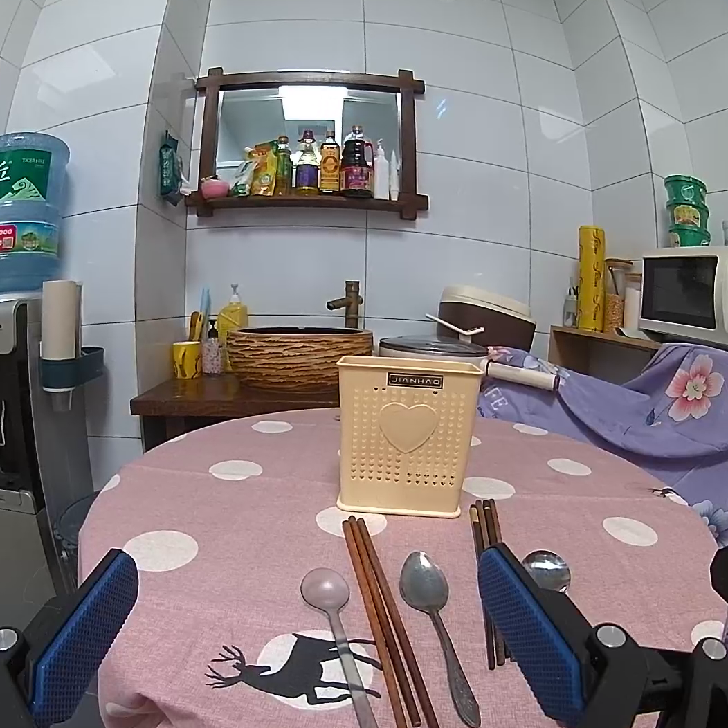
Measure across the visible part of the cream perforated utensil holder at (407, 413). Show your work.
True span ≈ 13.0 cm
Edge pixels: (341, 432), (469, 440)
Span in pixels = √((469 - 341)² + (440 - 432)²) = 128 px
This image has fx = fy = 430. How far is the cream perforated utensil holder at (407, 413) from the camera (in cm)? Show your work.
Distance from the camera = focal length × true span / span in pixels = 430 × 13.0 / 128 = 43.7 cm
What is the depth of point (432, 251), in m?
1.29
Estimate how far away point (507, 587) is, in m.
0.09
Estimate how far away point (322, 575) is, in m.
0.31
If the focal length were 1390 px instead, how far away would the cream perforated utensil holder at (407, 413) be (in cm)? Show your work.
Distance from the camera = focal length × true span / span in pixels = 1390 × 13.0 / 128 = 141.2 cm
